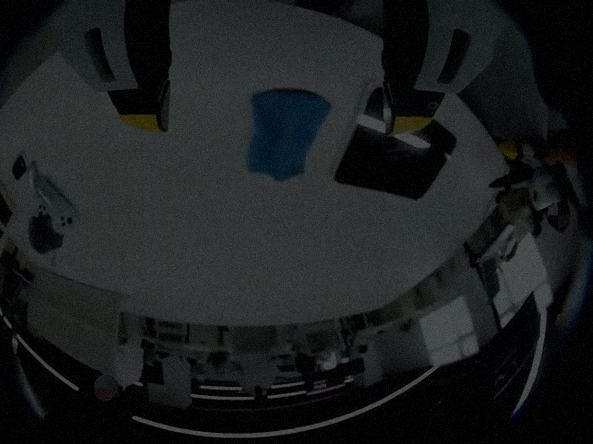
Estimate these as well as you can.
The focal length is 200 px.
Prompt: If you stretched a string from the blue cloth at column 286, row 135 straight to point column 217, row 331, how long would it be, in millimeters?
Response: 2879

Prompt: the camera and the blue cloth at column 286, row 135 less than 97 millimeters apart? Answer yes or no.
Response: No

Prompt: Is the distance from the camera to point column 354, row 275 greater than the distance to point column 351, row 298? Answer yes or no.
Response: No

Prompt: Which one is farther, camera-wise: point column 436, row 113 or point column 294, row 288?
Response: point column 294, row 288

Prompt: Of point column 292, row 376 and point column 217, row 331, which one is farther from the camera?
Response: point column 292, row 376

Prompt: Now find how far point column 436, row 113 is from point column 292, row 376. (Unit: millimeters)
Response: 5790

